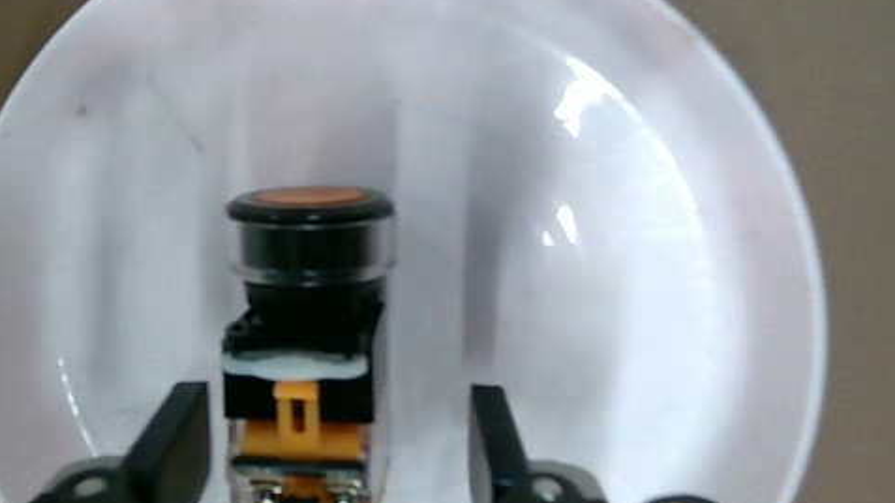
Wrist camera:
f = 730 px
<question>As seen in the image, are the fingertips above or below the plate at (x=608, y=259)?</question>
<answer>Below.</answer>
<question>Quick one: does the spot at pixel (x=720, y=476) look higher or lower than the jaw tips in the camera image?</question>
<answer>Lower.</answer>
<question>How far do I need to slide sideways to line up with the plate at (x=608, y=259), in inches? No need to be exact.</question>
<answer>2 in to the right.</answer>
